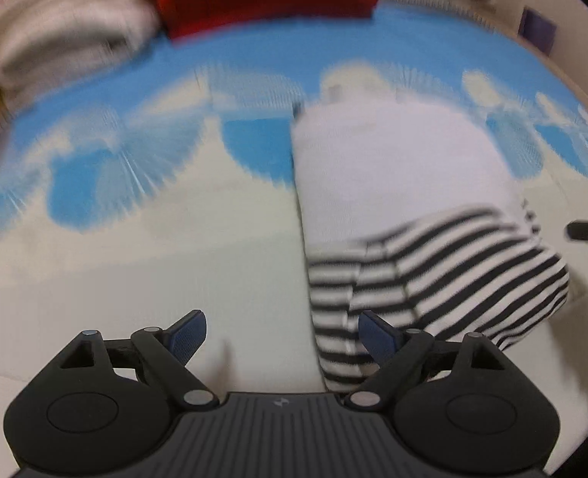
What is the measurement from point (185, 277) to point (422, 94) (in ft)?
1.427

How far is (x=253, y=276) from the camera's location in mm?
222

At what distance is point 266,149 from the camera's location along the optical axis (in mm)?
304

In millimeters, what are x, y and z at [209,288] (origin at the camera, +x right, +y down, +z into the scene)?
(-67, 39, 217)

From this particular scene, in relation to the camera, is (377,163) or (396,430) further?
(377,163)

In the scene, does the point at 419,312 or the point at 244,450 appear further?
the point at 419,312

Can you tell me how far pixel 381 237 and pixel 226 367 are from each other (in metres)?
0.140

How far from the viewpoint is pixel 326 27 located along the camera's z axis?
1.797ft

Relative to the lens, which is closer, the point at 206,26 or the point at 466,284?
the point at 466,284

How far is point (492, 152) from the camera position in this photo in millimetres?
211

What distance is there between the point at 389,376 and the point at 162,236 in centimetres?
23.3

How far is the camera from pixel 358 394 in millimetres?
61

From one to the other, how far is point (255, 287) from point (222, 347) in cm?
5.3

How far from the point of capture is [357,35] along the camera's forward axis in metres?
0.522

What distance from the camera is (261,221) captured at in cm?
25.0

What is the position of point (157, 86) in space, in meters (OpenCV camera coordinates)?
(-0.234, -0.266, 0.397)

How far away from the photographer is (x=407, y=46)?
1.652ft

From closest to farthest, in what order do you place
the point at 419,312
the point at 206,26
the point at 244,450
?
the point at 244,450
the point at 419,312
the point at 206,26

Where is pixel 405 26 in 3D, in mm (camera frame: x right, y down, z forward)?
(321, -605, 590)

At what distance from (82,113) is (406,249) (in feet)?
1.870

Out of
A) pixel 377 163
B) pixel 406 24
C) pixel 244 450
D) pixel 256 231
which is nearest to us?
pixel 244 450

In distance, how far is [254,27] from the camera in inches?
21.45

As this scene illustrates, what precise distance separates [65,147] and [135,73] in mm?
237
